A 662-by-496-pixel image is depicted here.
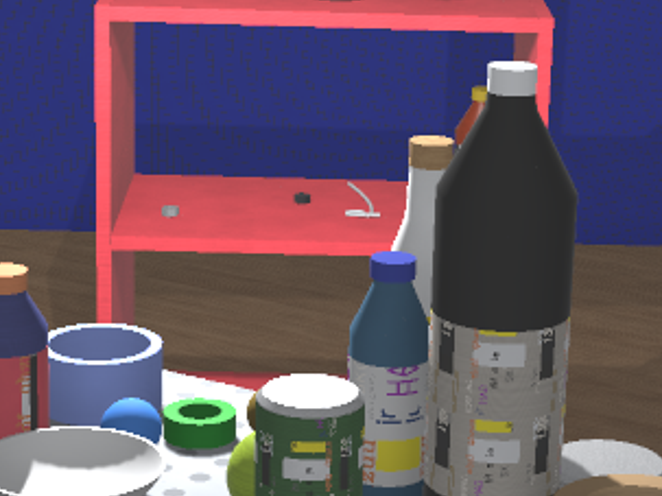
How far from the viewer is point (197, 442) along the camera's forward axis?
57.53 inches

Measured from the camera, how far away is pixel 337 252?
2.526 metres

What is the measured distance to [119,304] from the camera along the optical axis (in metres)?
2.644

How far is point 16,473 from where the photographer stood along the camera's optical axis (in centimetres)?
138.8

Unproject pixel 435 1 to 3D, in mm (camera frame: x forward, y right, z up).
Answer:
(2539, 130, 306)

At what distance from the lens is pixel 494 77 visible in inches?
48.71

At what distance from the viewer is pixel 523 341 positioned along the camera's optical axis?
1250 mm

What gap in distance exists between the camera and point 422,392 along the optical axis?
1.360m

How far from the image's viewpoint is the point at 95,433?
4.649ft

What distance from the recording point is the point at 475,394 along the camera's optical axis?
126.2 cm
